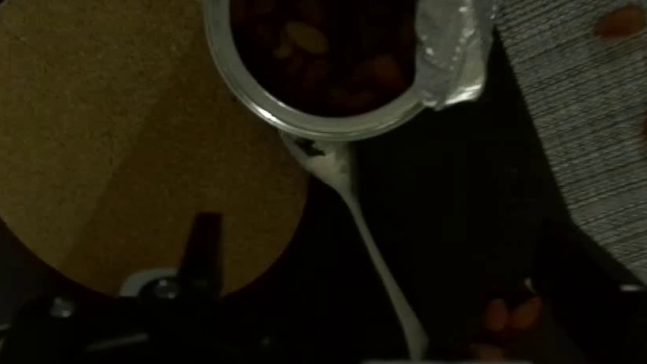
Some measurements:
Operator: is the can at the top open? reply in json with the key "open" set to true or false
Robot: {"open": true}
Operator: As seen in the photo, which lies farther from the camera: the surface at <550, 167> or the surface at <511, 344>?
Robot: The surface at <511, 344> sits farther back.
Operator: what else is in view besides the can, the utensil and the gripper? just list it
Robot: round brown board, grey woven mat, loose nuts
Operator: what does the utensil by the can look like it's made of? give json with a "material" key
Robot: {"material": "metal"}
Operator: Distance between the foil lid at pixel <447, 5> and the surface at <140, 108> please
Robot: Roughly 6.2in in a straight line.
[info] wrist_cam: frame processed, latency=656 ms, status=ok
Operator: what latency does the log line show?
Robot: the log line shows a latency of 656 ms.
